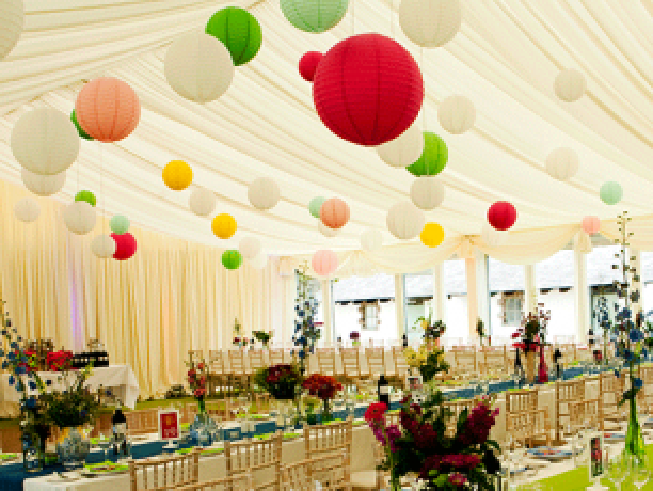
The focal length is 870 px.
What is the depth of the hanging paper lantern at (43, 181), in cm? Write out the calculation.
Edges: (21, 177), (66, 179)
Real size ~ 38.0 cm
Apparent size = sqrt((66 - 21)**2 + (179 - 177)**2) = 45 px
Depth = focal length * real size / apparent size = 870 * 38.0 / 45 = 734.7 cm
